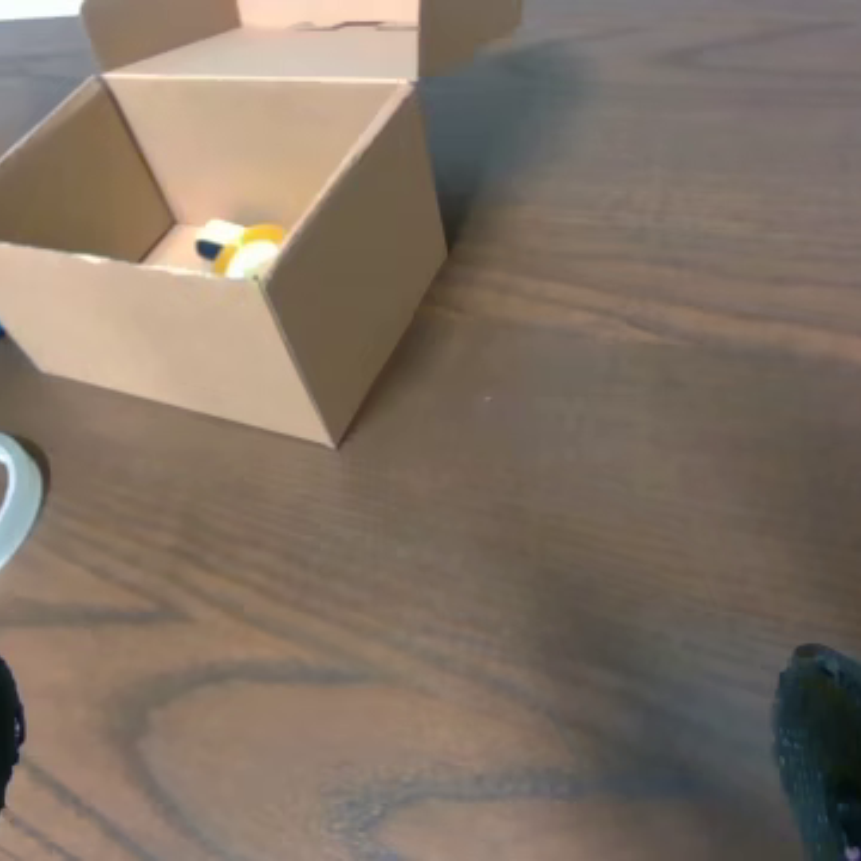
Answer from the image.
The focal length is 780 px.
left or right: gripper position relative to the box at column 245, row 120 in the image?
(a) right
(b) left
a
Can you tell me whether moving the gripper 80 centimetres forward would leave its fingertips short of the box at column 245, row 120?
(a) Yes
(b) No
b
